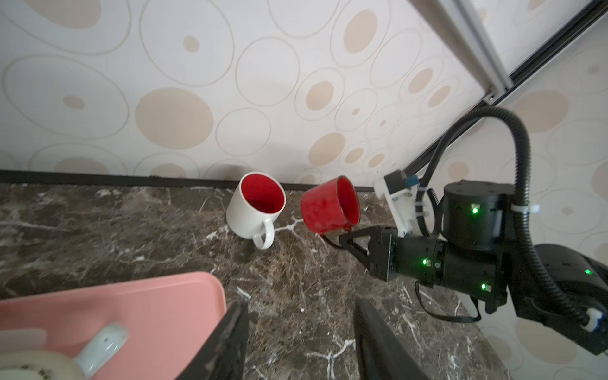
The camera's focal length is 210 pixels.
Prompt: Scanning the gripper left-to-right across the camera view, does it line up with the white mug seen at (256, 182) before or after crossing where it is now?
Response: before

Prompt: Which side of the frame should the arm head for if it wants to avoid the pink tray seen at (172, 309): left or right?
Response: right

